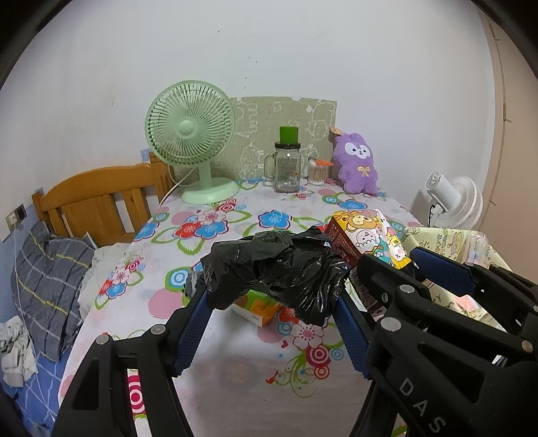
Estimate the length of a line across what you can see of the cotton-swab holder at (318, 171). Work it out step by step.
True size ≈ 7.1 cm
Edge pixels: (308, 170), (330, 174)
Size in the image = √((330 − 308)² + (174 − 170)²) = 22 px
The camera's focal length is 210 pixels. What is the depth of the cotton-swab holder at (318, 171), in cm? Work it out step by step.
Distance from the camera = focal length × true size / size in the image = 210 × 7.1 / 22 = 67.8 cm
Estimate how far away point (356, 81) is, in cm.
51.7
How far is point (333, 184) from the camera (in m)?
0.65
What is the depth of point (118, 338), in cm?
19.8
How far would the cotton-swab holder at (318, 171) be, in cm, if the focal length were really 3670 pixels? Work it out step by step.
Distance from the camera = focal length × true size / size in the image = 3670 × 7.1 / 22 = 1184.4 cm
